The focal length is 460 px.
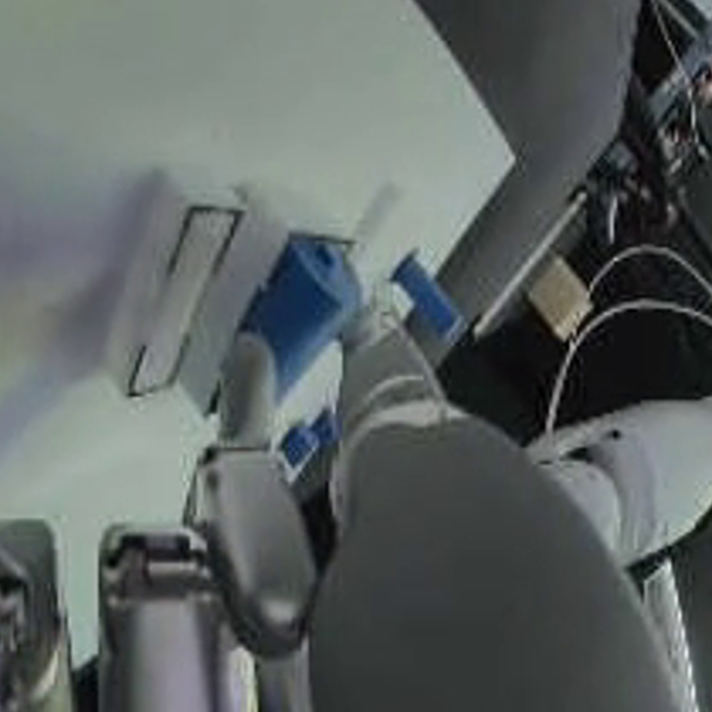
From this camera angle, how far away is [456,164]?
25.9 centimetres

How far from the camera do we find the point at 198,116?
0.109 m

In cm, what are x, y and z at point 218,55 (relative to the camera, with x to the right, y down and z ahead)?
(-3.2, -6.0, 10.3)

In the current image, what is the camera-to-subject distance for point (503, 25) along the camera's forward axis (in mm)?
195

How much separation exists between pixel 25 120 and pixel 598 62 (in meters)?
0.417

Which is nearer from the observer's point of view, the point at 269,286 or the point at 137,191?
the point at 137,191

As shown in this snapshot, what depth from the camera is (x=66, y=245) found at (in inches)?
3.84

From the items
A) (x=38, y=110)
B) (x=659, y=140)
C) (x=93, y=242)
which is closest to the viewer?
(x=38, y=110)

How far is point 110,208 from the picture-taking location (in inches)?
4.05

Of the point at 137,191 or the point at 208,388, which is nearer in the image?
the point at 137,191

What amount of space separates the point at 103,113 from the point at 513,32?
0.648 feet

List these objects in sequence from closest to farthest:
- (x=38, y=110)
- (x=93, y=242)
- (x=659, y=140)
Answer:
(x=38, y=110) < (x=93, y=242) < (x=659, y=140)

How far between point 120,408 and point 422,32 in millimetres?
154

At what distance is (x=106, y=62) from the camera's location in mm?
81

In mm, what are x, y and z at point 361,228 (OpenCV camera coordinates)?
(3, -48, 216)

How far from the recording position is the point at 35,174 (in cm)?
8.1

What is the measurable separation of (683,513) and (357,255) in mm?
379

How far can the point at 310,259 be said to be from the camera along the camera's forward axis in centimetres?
14.8

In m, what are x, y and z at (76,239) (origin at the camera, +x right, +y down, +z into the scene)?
(-0.067, -0.026, 0.099)

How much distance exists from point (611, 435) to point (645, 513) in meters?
0.065

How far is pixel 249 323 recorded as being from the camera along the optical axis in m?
0.152

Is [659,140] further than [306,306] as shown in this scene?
Yes

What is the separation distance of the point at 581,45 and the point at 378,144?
0.213m
